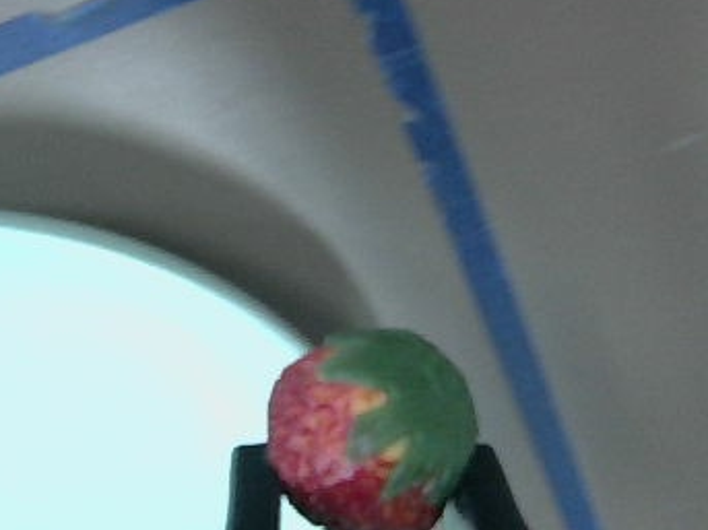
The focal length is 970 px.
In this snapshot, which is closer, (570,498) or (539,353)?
(539,353)

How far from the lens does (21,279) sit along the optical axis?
0.213m

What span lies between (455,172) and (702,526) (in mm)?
154

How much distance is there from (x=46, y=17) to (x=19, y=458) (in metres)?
0.127

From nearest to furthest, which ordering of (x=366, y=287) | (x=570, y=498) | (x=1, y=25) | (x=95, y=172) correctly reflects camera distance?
(x=1, y=25), (x=95, y=172), (x=366, y=287), (x=570, y=498)

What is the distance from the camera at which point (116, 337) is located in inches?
9.03

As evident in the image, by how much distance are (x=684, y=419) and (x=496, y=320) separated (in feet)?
0.218

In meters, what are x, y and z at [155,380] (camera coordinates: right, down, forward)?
(-0.050, 0.029, 0.240)

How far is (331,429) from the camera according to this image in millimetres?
132

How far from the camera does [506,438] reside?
0.269 meters

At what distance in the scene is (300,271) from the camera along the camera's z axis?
227mm

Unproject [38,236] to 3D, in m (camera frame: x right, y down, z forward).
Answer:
(-0.062, -0.006, 0.187)

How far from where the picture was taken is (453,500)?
0.141 m

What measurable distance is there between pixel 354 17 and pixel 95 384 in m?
0.114

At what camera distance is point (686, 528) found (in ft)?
0.977

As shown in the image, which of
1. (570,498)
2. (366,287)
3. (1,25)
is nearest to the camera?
(1,25)

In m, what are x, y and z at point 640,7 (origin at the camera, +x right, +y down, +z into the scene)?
(0.056, -0.050, 0.192)

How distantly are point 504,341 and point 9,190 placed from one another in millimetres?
125

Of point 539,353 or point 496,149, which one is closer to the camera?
point 496,149

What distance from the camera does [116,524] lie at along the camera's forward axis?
27.4 cm

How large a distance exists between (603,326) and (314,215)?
0.263 ft

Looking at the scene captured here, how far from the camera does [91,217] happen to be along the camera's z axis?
214mm

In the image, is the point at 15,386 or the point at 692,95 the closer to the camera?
the point at 692,95
